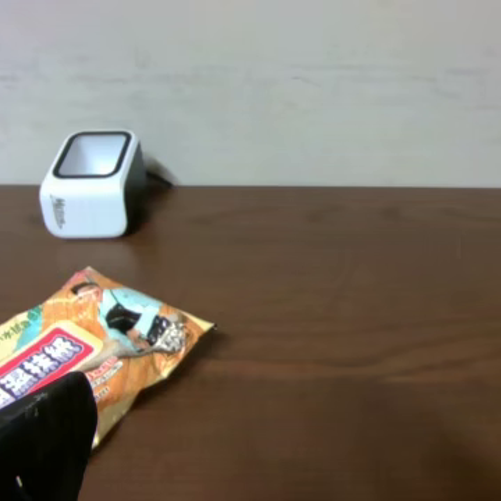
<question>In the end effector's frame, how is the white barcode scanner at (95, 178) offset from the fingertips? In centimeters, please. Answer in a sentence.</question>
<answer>Move the gripper 23.1 centimeters to the left, 5.5 centimeters down and 37.5 centimeters forward.</answer>
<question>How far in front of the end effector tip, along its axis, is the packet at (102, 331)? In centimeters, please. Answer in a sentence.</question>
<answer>The forward offset of the packet at (102, 331) from the gripper's fingertips along the tool axis is 17.8 centimeters.</answer>
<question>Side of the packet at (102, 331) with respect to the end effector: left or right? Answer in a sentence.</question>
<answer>The side of the gripper that the packet at (102, 331) is on is the left.</answer>
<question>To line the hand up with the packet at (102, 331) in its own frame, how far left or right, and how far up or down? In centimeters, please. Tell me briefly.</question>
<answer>Shift 14.6 centimeters to the left and 10.5 centimeters down.</answer>
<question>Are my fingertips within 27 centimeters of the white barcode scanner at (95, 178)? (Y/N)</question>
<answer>N</answer>
